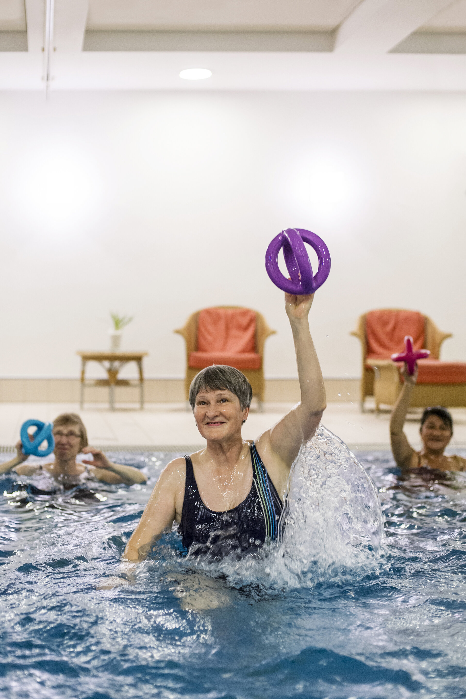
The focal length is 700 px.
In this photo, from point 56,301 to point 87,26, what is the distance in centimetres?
314

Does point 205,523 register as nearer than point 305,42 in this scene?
Yes

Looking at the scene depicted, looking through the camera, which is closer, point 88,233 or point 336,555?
point 336,555

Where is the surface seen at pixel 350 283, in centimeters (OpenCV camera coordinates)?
(149, -84, 879)

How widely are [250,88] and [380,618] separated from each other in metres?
7.59

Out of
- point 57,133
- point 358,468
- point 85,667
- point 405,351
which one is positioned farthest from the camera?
point 57,133

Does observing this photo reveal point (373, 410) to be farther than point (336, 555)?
Yes

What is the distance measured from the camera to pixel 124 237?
28.0ft

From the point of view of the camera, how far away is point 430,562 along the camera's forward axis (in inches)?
103

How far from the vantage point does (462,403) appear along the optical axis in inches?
283

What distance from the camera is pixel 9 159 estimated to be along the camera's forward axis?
330 inches

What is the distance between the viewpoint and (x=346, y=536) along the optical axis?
2.60 metres

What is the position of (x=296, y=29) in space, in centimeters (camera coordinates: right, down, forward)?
(64, -321, 698)

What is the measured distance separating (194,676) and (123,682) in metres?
0.17

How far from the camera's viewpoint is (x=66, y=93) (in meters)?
8.41

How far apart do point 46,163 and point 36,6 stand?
8.80ft

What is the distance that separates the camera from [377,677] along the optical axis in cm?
171

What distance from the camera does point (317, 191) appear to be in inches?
346

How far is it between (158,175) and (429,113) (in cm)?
351

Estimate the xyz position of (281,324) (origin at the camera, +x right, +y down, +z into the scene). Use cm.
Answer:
(62, -31, 878)

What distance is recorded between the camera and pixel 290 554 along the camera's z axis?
2.34m

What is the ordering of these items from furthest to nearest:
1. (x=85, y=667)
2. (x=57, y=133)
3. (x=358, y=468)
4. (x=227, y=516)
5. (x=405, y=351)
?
(x=57, y=133)
(x=405, y=351)
(x=358, y=468)
(x=227, y=516)
(x=85, y=667)

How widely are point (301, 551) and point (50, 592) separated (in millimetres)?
841
